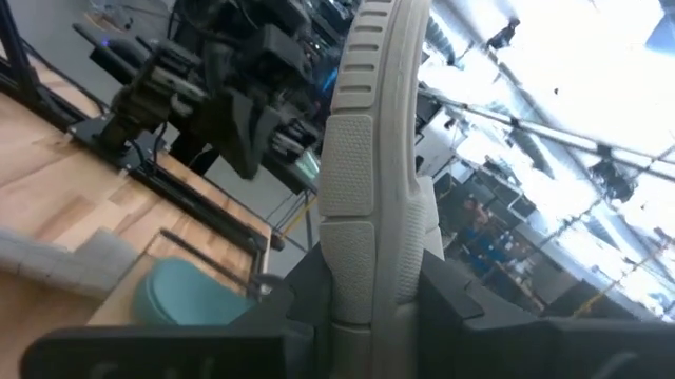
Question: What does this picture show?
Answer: It shows a close view of a grey textured item held in a robot gripper, with a worktable and a busy workshop-like room behind it.

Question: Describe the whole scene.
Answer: A gripper with dark fingers holds a long grey piece with a textured surface, possibly footwear, in the middle of the view. To the left are a wooden tabletop, a rounded teal item and black robotic equipment. The background is a tilted view of a large, brightly lit room with cables and frames overhead.

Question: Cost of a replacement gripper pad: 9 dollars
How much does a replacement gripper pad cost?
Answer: 9 dollars

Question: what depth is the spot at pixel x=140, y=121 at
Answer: 0.64 m

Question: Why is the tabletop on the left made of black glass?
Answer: The tabletop isn't black glass; it has a light wood surface.

